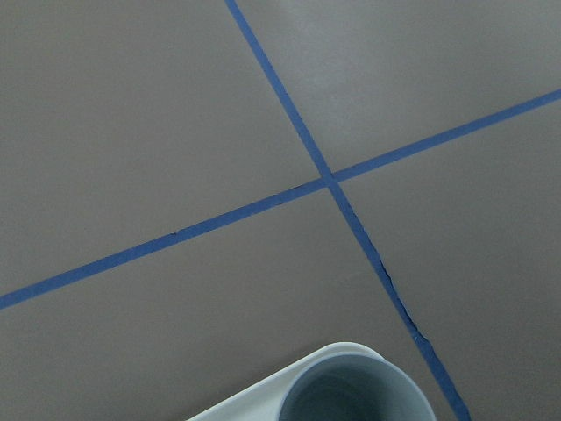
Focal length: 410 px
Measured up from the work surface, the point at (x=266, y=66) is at 0.0 cm.
